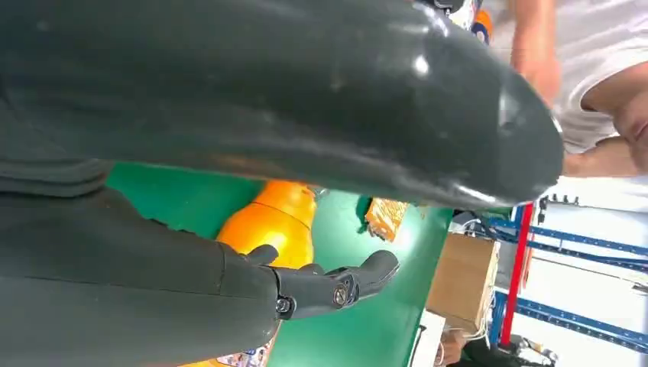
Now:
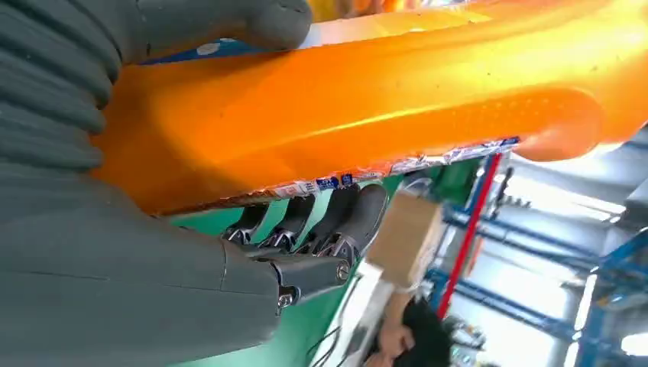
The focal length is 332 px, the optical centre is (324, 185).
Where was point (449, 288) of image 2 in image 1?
[509, 309]
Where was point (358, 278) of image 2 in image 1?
[422, 330]
